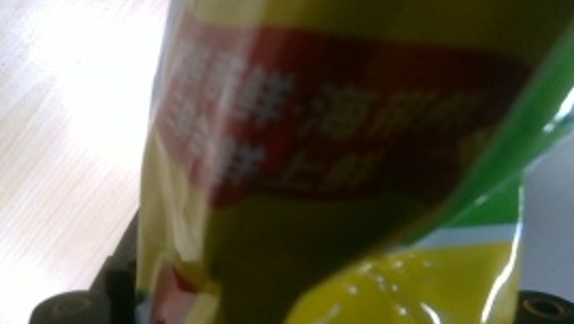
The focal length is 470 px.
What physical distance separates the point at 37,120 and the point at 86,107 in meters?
0.042

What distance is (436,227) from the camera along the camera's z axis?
6.1 centimetres

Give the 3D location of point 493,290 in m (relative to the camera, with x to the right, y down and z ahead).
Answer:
(0.027, 0.017, 0.063)

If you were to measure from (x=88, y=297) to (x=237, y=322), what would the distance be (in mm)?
31

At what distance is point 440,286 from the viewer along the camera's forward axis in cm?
6.2

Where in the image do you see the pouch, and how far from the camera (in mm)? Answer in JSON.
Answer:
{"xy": [340, 205], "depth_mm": 56}

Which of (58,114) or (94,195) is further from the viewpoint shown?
(94,195)

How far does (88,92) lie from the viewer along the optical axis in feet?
0.940

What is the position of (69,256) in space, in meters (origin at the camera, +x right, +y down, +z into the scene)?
(-0.207, 0.090, 0.416)

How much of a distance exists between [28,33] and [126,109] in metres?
0.134

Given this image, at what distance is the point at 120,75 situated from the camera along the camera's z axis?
30.7 centimetres

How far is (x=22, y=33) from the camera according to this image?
20.8 cm

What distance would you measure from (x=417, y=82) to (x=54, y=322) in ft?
0.203

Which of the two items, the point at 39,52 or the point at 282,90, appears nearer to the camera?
the point at 282,90

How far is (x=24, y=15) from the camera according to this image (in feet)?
0.665

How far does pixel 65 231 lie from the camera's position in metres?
0.373

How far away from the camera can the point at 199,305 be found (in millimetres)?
61

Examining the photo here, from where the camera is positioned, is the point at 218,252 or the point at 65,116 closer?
the point at 218,252
